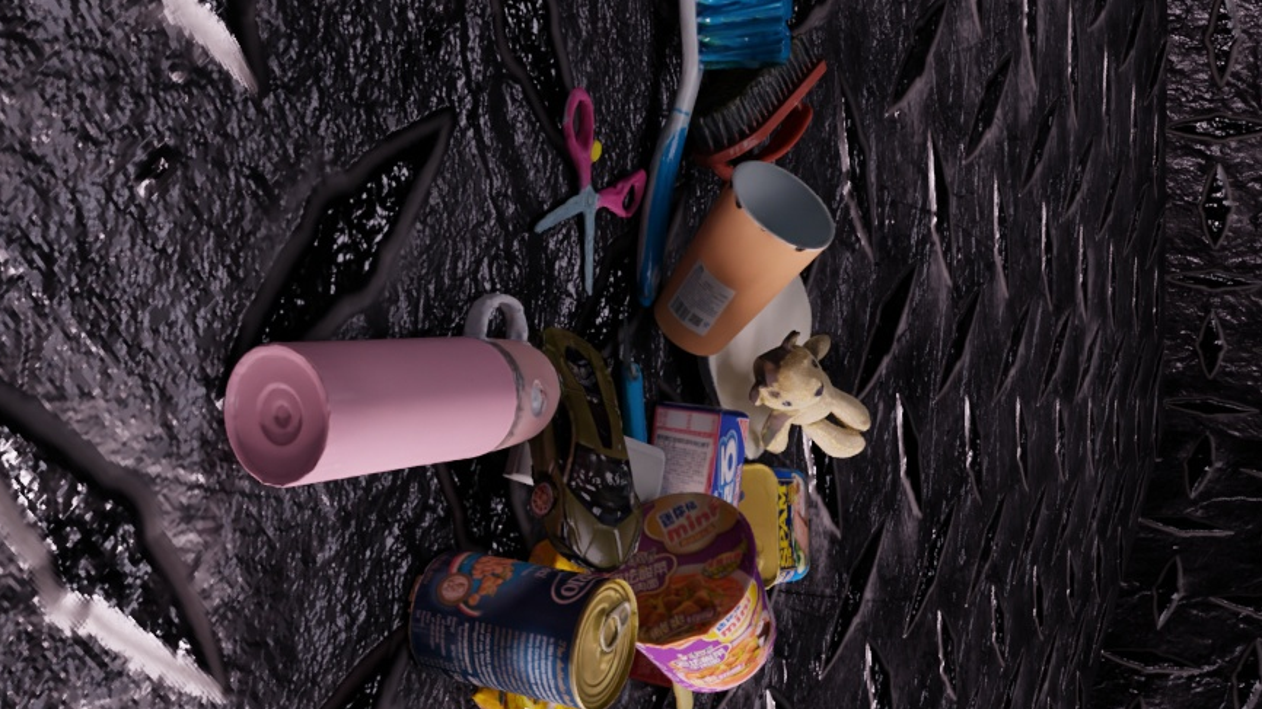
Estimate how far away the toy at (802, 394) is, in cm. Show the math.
Edge pixels: (827, 334), (828, 456)
Real size across the line of sight ≈ 9.7 cm
Size in pixels = √((828 - 827)² + (456 - 334)²) = 122 px
Focal length ≈ 1340 px
Distance from the camera = focal length × real size / size in pixels = 1340 × 9.7 / 122 = 106.5 cm
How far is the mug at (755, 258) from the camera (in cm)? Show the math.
Edge pixels: (798, 178), (693, 354)
Real size across the line of sight ≈ 13.9 cm
Size in pixels = √((798 - 693)² + (354 - 178)²) = 205 px
Distance from the camera = focal length × real size / size in pixels = 1340 × 13.9 / 205 = 90.9 cm
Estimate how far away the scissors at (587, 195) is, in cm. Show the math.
Edge pixels: (576, 87), (590, 294)
Real size across the line of sight ≈ 13.1 cm
Size in pixels = √((590 - 576)² + (294 - 87)²) = 207 px
Distance from the camera = focal length × real size / size in pixels = 1340 × 13.1 / 207 = 84.8 cm
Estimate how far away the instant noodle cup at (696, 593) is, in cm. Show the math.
Edge pixels: (694, 492), (696, 693)
Real size across the line of sight ≈ 13.0 cm
Size in pixels = √((696 - 694)² + (693 - 492)²) = 201 px
Distance from the camera = focal length × real size / size in pixels = 1340 × 13.0 / 201 = 86.7 cm
